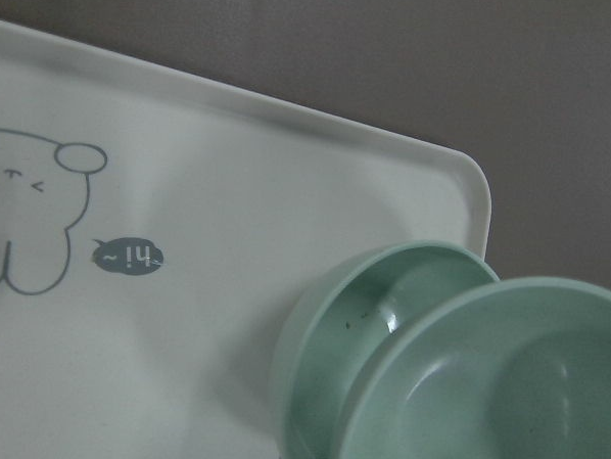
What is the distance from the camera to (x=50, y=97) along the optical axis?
18.4 centimetres

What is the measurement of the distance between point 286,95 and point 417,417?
0.521 feet

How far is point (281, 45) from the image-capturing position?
0.760 feet

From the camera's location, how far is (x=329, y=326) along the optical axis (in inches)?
9.39

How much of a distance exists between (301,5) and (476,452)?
220 millimetres

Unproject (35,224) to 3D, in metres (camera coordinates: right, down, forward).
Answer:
(-0.105, -0.002, 0.184)

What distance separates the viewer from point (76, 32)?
0.188m

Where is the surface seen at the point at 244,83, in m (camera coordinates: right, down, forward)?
(-0.029, -0.069, 0.224)

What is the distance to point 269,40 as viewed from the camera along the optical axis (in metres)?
0.228

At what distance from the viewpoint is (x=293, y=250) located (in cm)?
24.0

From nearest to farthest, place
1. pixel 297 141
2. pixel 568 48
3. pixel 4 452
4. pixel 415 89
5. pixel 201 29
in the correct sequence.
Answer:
pixel 4 452, pixel 201 29, pixel 297 141, pixel 415 89, pixel 568 48

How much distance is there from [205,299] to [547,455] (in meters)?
0.161

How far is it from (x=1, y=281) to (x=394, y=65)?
0.217 m

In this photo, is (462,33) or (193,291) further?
(462,33)

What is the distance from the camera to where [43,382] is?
0.618ft

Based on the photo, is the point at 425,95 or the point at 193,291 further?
the point at 425,95

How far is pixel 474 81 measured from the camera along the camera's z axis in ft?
0.971

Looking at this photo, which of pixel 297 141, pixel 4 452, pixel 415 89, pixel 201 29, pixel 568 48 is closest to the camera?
pixel 4 452

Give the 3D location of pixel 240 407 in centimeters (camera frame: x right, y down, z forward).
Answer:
(-3.2, 8.7, 23.1)

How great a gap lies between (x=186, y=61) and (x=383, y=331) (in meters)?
0.166

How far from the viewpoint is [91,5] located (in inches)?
7.50

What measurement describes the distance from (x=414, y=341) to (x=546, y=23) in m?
0.259

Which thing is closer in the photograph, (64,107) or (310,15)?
(64,107)
